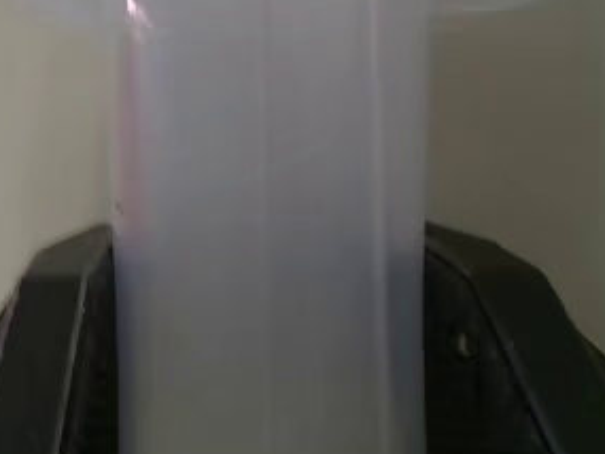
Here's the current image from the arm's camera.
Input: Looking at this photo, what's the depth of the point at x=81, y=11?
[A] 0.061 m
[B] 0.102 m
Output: B
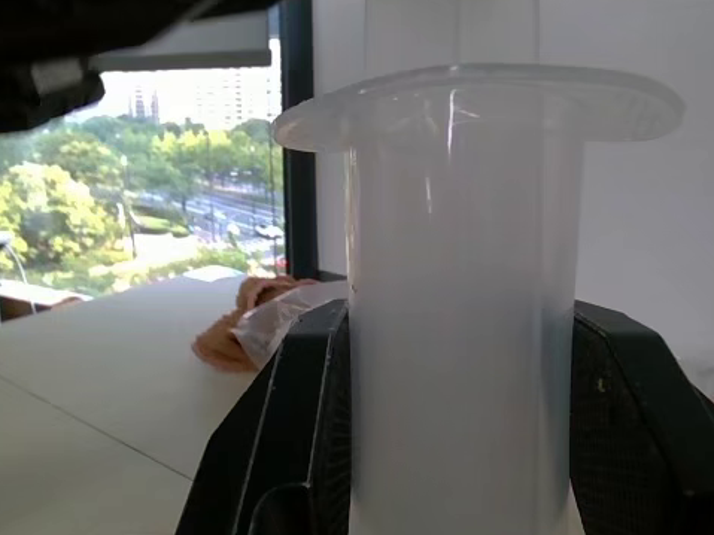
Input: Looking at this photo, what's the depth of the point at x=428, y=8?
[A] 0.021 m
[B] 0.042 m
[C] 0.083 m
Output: C
